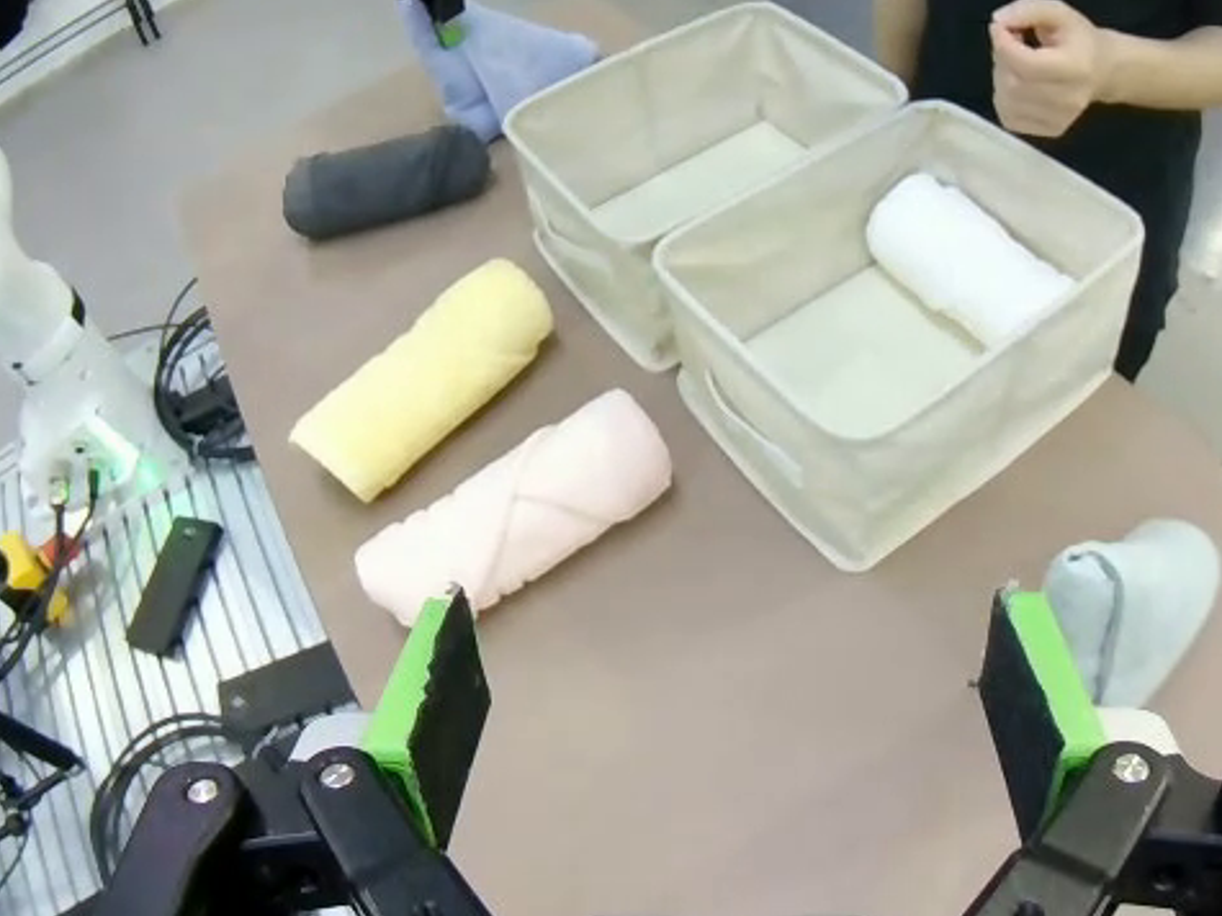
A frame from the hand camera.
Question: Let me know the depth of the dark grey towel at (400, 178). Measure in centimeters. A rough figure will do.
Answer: Approximately 86cm.

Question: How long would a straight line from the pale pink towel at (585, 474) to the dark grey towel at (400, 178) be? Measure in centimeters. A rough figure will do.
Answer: Approximately 42cm.

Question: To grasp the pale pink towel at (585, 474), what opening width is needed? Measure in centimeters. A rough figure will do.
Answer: Approximately 8cm.

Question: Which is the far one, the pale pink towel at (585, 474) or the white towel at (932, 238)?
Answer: The white towel.

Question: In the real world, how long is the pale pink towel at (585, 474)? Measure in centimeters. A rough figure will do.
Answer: Approximately 21cm.

